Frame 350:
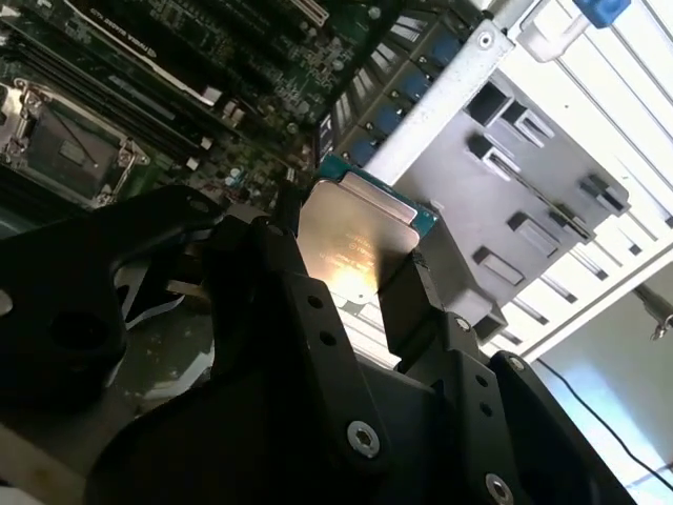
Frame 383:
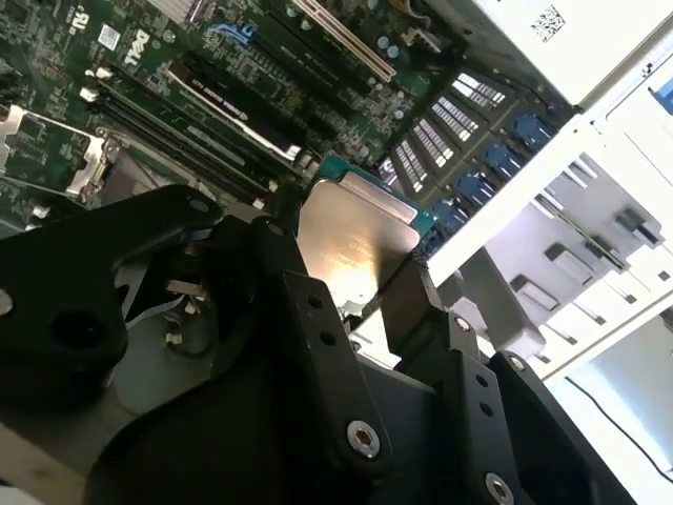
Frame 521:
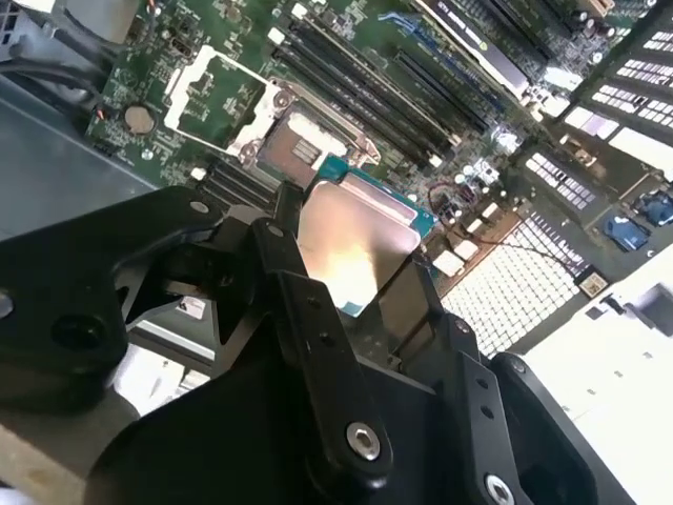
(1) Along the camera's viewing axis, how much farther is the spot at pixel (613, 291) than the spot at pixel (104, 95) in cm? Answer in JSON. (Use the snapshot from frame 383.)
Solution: {"answer_cm": 15.7}
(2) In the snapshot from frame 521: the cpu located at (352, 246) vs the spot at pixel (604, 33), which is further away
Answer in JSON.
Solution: {"answer": "spot at pixel (604, 33)"}
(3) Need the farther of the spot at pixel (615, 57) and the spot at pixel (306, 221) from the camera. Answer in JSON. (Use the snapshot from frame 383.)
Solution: {"answer": "spot at pixel (615, 57)"}
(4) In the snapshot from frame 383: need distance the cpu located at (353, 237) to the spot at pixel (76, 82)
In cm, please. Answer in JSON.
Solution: {"answer_cm": 28.0}
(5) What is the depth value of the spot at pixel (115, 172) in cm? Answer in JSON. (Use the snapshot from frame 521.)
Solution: {"answer_cm": 31.4}
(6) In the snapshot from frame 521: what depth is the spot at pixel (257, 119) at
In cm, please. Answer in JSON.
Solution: {"answer_cm": 30.2}
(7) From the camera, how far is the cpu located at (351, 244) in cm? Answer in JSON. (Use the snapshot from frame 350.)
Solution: {"answer_cm": 14.3}
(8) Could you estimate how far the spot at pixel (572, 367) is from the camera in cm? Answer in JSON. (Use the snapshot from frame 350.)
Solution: {"answer_cm": 65.3}
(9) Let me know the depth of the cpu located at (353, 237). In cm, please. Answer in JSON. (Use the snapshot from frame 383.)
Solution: {"answer_cm": 14.5}
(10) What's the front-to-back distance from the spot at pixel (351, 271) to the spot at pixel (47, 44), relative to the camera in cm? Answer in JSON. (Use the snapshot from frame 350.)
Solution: {"answer_cm": 13.9}
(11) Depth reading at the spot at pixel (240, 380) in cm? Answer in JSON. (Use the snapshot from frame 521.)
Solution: {"answer_cm": 7.3}
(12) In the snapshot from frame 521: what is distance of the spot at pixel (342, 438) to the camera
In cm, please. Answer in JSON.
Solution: {"answer_cm": 6.0}
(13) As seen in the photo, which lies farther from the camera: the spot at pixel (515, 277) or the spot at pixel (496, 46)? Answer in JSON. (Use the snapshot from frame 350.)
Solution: {"answer": "spot at pixel (515, 277)"}
